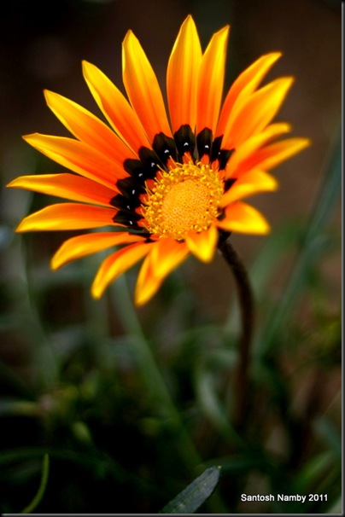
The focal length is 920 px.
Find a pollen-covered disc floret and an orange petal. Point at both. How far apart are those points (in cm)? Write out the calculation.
Pollen-covered disc floret: pixel (183, 200), depth ≈ 21.9 cm
Orange petal: pixel (184, 76), depth ≈ 20.7 cm
Difference across the image ≈ 2.7 cm
Depth difference = 21.9 - 20.7 = 1.2 cm
Distance = √(difference across the image² + depth difference²) = √(2.7² + 1.2²) = 3.0 cm
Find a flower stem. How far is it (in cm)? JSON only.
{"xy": [246, 330], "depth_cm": 22.9}
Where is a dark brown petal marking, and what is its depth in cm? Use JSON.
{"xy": [184, 141], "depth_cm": 21.7}
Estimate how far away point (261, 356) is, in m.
0.285
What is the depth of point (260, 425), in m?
0.301
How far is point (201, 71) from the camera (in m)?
0.203
